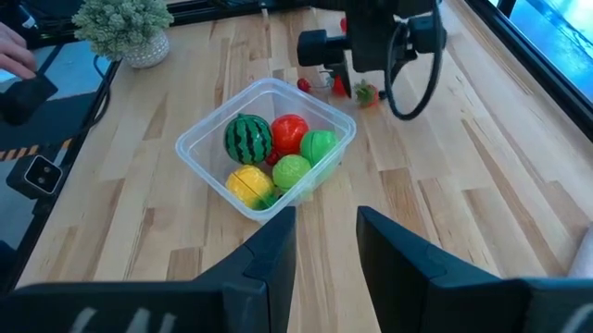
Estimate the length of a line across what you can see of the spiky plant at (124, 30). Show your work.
Real size ≈ 15.1 cm
Edges: (76, 30), (163, 30)
Apparent size = 163 − 76 = 87 px
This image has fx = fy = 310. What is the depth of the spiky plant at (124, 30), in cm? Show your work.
Distance from the camera = focal length × real size ÷ apparent size = 310 × 15.1 ÷ 87 = 53.8 cm
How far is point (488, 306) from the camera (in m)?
0.042
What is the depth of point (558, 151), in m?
0.393
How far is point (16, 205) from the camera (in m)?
0.429
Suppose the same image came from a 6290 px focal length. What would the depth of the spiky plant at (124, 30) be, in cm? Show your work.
Distance from the camera = focal length × real size ÷ apparent size = 6290 × 15.1 ÷ 87 = 1091.7 cm
